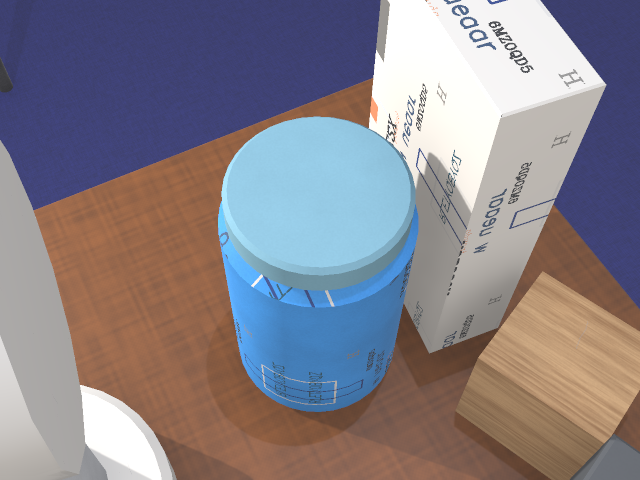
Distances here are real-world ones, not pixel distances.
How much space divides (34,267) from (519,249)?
204 millimetres

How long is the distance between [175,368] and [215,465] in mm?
53

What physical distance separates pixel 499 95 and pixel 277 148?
8.7 centimetres

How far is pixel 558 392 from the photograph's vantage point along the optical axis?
32.7cm

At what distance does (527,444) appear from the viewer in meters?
0.362

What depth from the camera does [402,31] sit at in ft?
1.000

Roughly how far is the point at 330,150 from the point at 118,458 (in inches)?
6.19

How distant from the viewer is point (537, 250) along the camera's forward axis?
436 millimetres

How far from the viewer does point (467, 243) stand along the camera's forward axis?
317 mm

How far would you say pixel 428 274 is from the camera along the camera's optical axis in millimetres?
365

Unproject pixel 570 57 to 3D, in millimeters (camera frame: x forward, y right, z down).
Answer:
(265, 82, -60)

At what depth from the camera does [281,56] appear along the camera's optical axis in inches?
66.45

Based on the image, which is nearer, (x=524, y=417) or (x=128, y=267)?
(x=524, y=417)

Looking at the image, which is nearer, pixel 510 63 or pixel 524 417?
pixel 510 63

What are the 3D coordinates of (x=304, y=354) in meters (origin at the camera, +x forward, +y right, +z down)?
(0.326, -0.006, 0.046)

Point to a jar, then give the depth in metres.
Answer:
(317,258), 0.278 metres

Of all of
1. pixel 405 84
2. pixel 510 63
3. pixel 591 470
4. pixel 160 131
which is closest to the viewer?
pixel 510 63

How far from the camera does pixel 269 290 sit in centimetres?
29.2
